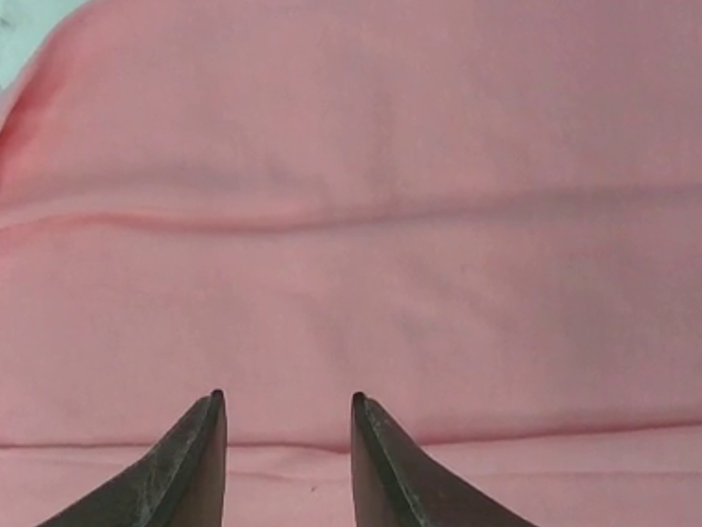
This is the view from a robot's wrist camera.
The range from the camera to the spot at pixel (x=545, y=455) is 221 mm.
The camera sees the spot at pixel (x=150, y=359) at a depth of 279 mm.
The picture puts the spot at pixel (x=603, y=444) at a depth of 215 mm.
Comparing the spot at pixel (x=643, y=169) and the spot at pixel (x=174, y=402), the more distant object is the spot at pixel (x=174, y=402).
